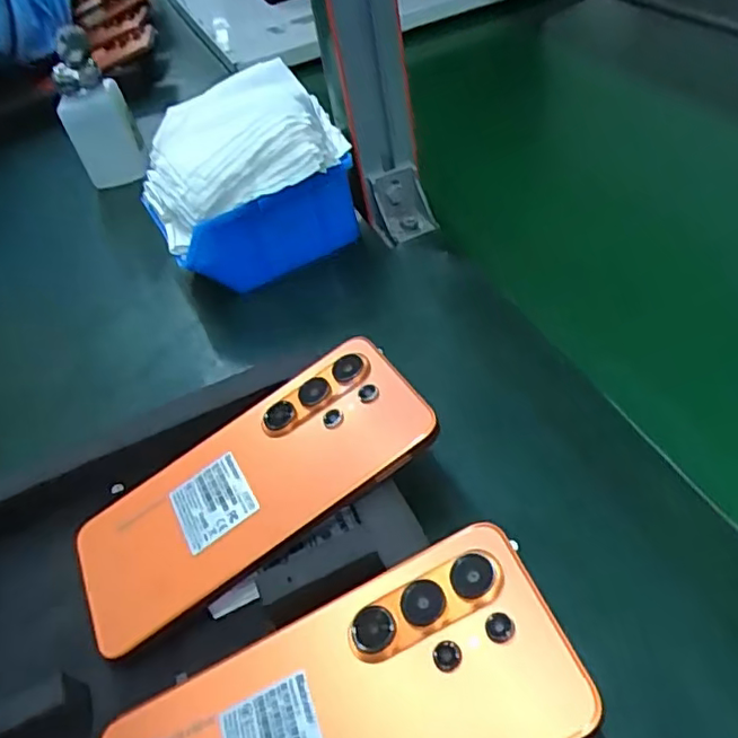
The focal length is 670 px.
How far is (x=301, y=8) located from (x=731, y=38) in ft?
1.800

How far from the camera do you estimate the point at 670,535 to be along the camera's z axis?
11.30 inches

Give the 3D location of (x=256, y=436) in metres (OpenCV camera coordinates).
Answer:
(-0.053, 0.032, 0.316)

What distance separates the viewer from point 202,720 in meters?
0.238

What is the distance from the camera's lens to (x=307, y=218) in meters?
0.438

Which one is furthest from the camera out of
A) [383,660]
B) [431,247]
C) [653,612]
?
[431,247]

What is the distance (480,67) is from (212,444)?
808 mm

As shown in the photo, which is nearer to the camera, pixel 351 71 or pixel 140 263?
pixel 140 263

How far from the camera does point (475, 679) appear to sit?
0.216 metres

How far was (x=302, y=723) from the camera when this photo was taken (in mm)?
226

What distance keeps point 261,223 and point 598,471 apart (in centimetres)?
25.8

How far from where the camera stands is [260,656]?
0.245 meters

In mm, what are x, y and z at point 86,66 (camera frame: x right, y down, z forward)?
(-254, -272, 599)

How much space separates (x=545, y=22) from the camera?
35.33 inches

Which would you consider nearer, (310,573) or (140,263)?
(310,573)

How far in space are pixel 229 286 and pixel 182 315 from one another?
4.6 centimetres

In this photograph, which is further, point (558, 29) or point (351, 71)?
point (558, 29)

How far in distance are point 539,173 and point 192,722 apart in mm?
879

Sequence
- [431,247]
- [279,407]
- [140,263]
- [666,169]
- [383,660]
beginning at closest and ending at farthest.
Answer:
[383,660]
[279,407]
[431,247]
[140,263]
[666,169]

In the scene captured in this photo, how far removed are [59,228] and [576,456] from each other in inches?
21.00

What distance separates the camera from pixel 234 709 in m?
0.237

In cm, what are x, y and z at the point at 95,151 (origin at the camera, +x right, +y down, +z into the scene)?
(-25.2, -20.0, 61.5)

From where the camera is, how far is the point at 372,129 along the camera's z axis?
33.44 inches
